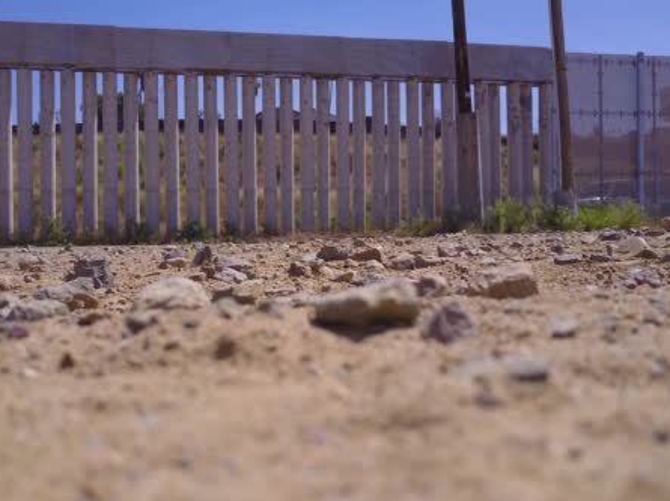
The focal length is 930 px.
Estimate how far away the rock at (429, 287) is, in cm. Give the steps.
Opposite edges: (414, 284), (447, 284)
Physical span ≈ 14.9 cm
Apparent span = 447 - 414 = 33 px
Distance = focal length × physical span / apparent span = 930 × 14.9 / 33 = 419.9 cm
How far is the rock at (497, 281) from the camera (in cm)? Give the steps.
Opposite edges: (464, 288), (538, 284)
Physical span ≈ 32.5 cm
Apparent span = √((538 - 464)² + (288 - 284)²) = 74 px
Distance = focal length × physical span / apparent span = 930 × 32.5 / 74 = 408.4 cm
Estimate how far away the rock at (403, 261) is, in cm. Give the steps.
Opposite edges: (389, 262), (415, 261)
Physical span ≈ 17.6 cm
Apparent span = √((415 - 389)² + (262 - 261)²) = 26 px
Distance = focal length × physical span / apparent span = 930 × 17.6 / 26 = 629.5 cm
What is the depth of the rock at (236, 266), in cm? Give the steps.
Opposite edges: (214, 261), (253, 267)
Physical span ≈ 27.6 cm
Apparent span = √((253 - 214)² + (267 - 261)²) = 39 px
Distance = focal length × physical span / apparent span = 930 × 27.6 / 39 = 658.2 cm
